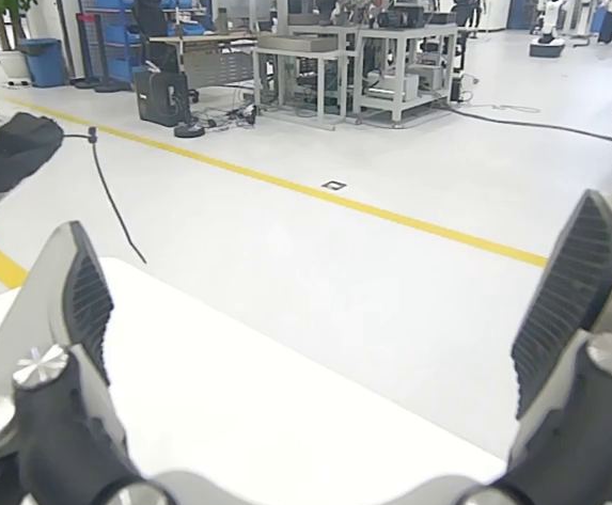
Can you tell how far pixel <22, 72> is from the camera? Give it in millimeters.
4940mm.
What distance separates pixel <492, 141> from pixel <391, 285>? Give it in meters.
2.230m.
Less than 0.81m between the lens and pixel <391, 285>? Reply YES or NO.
NO.
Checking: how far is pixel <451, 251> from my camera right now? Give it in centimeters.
224.3cm.
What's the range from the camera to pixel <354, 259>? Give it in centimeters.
217.6cm.
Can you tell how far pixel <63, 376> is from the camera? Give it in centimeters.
8.4cm.
